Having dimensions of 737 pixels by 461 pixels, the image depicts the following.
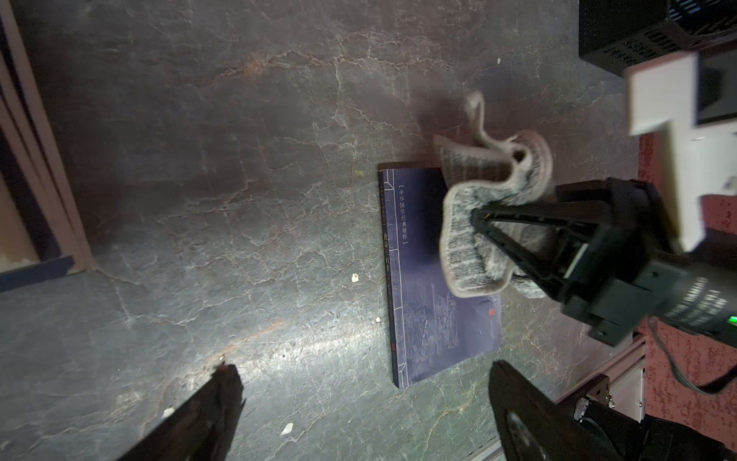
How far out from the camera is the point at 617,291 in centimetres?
14.1

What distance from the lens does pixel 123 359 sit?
0.15m

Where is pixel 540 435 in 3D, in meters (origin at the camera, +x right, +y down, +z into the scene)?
(0.047, 0.052, 0.069)

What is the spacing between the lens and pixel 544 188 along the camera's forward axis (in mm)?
171

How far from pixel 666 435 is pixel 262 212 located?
523 millimetres

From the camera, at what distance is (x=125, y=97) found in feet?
0.47

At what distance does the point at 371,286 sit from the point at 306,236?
7.1cm

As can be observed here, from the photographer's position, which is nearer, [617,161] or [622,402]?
[617,161]

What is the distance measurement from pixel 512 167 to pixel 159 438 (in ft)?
0.65

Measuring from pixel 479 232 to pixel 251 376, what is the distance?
0.641 feet

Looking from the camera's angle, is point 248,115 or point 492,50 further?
point 492,50

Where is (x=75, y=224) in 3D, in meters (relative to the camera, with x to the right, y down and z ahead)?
(-0.143, -0.002, 0.127)

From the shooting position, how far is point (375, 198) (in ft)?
0.74

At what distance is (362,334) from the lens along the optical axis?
22.5cm

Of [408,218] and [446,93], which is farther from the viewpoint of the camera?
[446,93]

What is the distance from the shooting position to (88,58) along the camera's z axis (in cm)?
13.7

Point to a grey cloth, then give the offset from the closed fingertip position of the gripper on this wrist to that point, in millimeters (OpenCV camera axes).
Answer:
[463, 247], offset (79, -36, 113)

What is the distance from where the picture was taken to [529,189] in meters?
0.17
